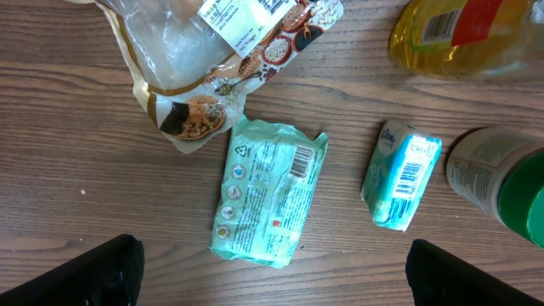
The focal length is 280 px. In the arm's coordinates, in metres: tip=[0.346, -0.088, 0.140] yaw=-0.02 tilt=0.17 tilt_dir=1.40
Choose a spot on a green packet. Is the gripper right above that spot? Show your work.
Green packet: at (274, 158)
Where the gripper would land: (267, 151)
Gap right in the image ≈ 0.005 m
Gap up in the image ≈ -0.006 m
Image right, in the arm's axes = (cos(yaw), sin(yaw)) = (cos(-0.02), sin(-0.02)) = (1.000, -0.020)
Image up, in the arm's axes = (-sin(yaw), cos(yaw)) = (0.020, 1.000)
Move = gap right · image right + gap up · image up = 0.005 · (1.000, -0.020) + (-0.006) · (0.020, 1.000) = (0.005, -0.006) m
Goal = tip + move = (0.346, -0.088) + (0.005, -0.006) = (0.351, -0.094) m
Length of the move = √(0.005² + (-0.006)²) = 0.008 m
Lined up (within 0.02 m)? 0.008 < 0.02, so yes
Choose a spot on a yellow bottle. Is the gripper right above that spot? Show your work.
Yellow bottle: at (461, 38)
Where the gripper would land: (267, 151)
Gap right in the image ≈ 0.095 m
Gap up in the image ≈ 0.076 m
Image right, in the arm's axes = (cos(yaw), sin(yaw)) = (cos(-0.02), sin(-0.02)) = (1.000, -0.020)
Image up, in the arm's axes = (-sin(yaw), cos(yaw)) = (0.020, 1.000)
Move = gap right · image right + gap up · image up = 0.095 · (1.000, -0.020) + 0.076 · (0.020, 1.000) = (0.097, 0.074) m
Goal = tip + move = (0.346, -0.088) + (0.097, 0.074) = (0.443, -0.014) m
Length of the move = √(0.097² + 0.074²) = 0.122 m
Lined up (within 0.02 m)? 0.122 ≥ 0.02, so no
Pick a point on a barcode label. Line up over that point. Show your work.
Barcode label: at (303, 160)
Where the gripper would land: (267, 151)
Gap right in the image ≈ 0.027 m
Gap up in the image ≈ -0.007 m
Image right, in the arm's axes = (cos(yaw), sin(yaw)) = (cos(-0.02), sin(-0.02)) = (1.000, -0.020)
Image up, in the arm's axes = (-sin(yaw), cos(yaw)) = (0.020, 1.000)
Move = gap right · image right + gap up · image up = 0.027 · (1.000, -0.020) + (-0.007) · (0.020, 1.000) = (0.027, -0.008) m
Goal = tip + move = (0.346, -0.088) + (0.027, -0.008) = (0.373, -0.096) m
Length of the move = √(0.027² + (-0.008)²) = 0.028 m
Lined up to begin with (within 0.02 m)? 0.028 ≥ 0.02, so no
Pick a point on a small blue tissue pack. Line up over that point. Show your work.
Small blue tissue pack: at (409, 149)
Where the gripper would land: (267, 151)
Gap right in the image ≈ 0.095 m
Gap up in the image ≈ 0.010 m
Image right, in the arm's axes = (cos(yaw), sin(yaw)) = (cos(-0.02), sin(-0.02)) = (1.000, -0.020)
Image up, in the arm's axes = (-sin(yaw), cos(yaw)) = (0.020, 1.000)
Move = gap right · image right + gap up · image up = 0.095 · (1.000, -0.020) + 0.010 · (0.020, 1.000) = (0.095, 0.008) m
Goal = tip + move = (0.346, -0.088) + (0.095, 0.008) = (0.441, -0.080) m
Length of the move = √(0.095² + 0.008²) = 0.095 m
Lined up to begin with (within 0.02 m)? 0.095 ≥ 0.02, so no
